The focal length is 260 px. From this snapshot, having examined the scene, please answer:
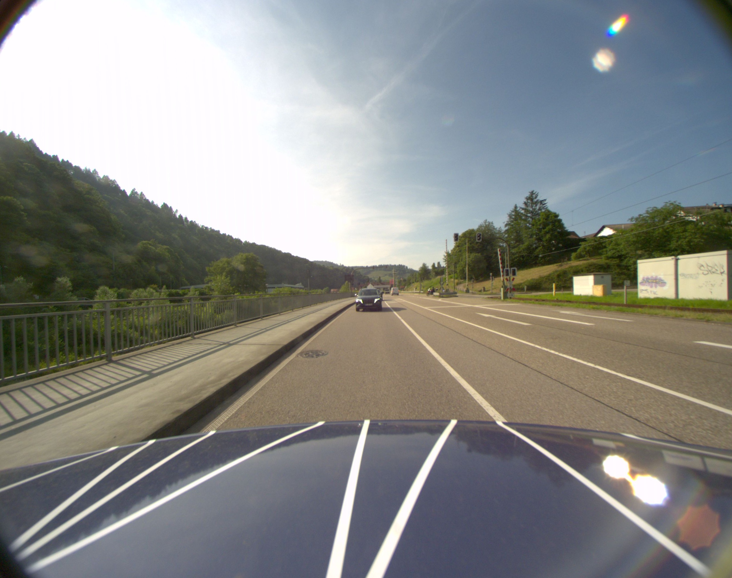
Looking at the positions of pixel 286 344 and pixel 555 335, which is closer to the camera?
pixel 286 344

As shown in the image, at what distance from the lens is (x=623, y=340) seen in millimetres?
7148

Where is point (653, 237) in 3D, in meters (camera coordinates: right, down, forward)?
(50.93, -9.60, 45.73)

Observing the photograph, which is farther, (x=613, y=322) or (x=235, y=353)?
(x=613, y=322)

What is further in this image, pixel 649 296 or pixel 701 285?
pixel 649 296

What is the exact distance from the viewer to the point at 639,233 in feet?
159

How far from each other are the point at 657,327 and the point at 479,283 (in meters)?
66.4

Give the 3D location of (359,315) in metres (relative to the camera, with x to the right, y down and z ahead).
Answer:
(-0.53, 1.50, 16.53)

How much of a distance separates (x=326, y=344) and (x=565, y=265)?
2579 inches

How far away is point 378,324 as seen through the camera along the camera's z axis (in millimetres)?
12578

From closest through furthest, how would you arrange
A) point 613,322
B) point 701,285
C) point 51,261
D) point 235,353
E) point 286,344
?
point 235,353 → point 286,344 → point 613,322 → point 701,285 → point 51,261

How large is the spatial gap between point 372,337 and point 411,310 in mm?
11271

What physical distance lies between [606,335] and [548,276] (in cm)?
5502

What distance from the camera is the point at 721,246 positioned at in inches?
1643

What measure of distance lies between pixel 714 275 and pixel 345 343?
76.5 ft

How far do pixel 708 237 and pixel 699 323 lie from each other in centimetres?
5603

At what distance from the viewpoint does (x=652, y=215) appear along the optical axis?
156 feet

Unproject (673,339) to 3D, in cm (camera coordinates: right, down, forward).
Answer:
(842, 130, 706)

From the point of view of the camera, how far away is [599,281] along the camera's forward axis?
2599 cm

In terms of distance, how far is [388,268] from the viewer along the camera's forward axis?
58.9 metres

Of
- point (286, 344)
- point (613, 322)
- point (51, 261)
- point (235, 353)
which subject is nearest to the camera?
point (235, 353)

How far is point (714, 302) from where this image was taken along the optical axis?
1485 cm

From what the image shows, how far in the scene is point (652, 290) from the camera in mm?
19215
